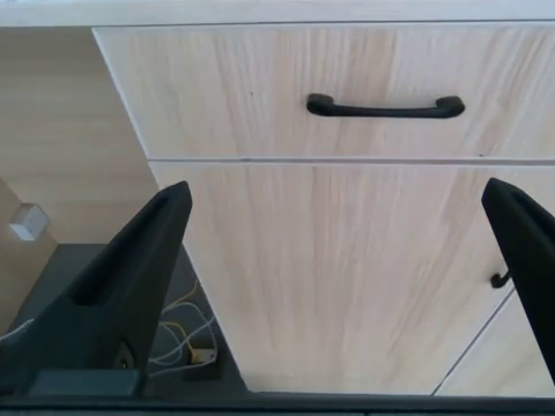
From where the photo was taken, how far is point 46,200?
49.77 inches

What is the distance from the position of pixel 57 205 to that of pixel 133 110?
1.10m

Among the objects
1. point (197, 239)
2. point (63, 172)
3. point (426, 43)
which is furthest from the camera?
point (63, 172)

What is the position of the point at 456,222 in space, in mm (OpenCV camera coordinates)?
(216, 18, 444)

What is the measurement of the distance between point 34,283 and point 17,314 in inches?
4.04

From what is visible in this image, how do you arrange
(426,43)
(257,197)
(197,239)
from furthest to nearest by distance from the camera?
(197,239) → (257,197) → (426,43)

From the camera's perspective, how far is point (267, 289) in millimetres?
583

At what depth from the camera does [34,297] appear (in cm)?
130.5

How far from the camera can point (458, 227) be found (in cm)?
45.0

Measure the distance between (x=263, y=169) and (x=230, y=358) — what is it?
88.4cm

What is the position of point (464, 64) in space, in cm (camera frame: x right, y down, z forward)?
(14.8, -11.4, 29.0)

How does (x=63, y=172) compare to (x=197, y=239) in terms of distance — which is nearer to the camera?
(x=197, y=239)

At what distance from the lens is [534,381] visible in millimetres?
916

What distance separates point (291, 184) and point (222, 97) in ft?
0.39

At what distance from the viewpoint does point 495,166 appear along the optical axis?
37.2cm

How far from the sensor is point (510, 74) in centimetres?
29.5

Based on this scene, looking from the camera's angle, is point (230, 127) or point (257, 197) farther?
point (257, 197)

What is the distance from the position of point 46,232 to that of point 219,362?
2.475 feet

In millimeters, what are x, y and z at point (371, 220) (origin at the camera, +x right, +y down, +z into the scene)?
(113, 15, 445)

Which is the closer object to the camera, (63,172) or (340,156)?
(340,156)

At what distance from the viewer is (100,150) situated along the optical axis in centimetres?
109.1

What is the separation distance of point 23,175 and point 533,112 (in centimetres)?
129.3

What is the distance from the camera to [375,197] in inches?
16.26
